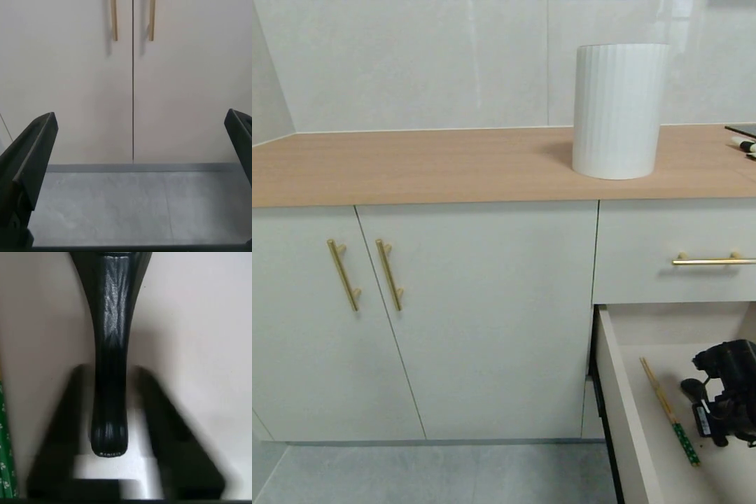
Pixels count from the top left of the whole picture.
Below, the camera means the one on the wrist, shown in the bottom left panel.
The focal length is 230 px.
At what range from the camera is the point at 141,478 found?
13.7 cm

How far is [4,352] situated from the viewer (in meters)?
0.127

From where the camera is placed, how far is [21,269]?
120 mm

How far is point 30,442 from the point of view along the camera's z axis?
144mm

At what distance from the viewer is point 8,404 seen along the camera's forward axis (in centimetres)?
13.5

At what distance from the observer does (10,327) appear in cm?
12.5

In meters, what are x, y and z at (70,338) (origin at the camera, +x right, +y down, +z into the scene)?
(-0.033, -0.024, 0.134)

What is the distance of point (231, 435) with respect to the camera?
0.553 feet

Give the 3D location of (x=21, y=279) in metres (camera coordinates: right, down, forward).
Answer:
(-0.058, -0.055, 0.121)

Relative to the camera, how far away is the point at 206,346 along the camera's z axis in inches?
5.75

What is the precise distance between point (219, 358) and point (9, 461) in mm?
144

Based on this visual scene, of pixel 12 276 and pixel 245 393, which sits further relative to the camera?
pixel 245 393

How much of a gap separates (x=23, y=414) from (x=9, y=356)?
0.038 m

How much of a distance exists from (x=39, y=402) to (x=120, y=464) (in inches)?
2.45

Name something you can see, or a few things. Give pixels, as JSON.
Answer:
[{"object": "black spoon", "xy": [108, 335]}]

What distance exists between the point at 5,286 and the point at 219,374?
0.139m

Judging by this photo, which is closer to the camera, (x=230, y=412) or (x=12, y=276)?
(x=12, y=276)
